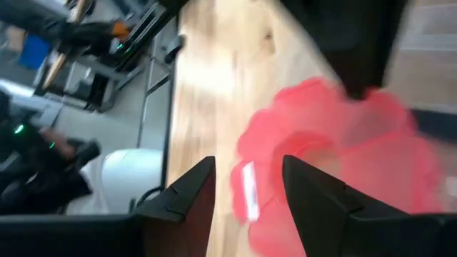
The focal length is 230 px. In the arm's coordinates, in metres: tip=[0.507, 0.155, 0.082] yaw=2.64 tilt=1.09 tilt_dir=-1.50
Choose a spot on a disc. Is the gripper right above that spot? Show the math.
Disc: at (335, 164)
Spot straight below the gripper: (327, 193)
Offset right in the image: about 0.010 m
Offset up in the image: about 0.018 m
Image right, in the arm's axes = (cos(yaw), sin(yaw)) = (cos(2.64), sin(2.64)) = (-0.877, 0.481)
Image up, in the arm's axes = (-sin(yaw), cos(yaw)) = (-0.481, -0.877)
Move = offset right * image right + offset up * image up = 0.010 * (-0.877, 0.481) + 0.018 * (-0.481, -0.877) = (-0.017, -0.011) m
Target = tip + move = (0.507, 0.155) + (-0.017, -0.011) = (0.490, 0.144) m
Distance to move = sqrt((-0.017)^2 + (-0.011)^2) = 0.02025 m
Lined up (within 0.02 m)? 0.02025 >= 0.02, so no
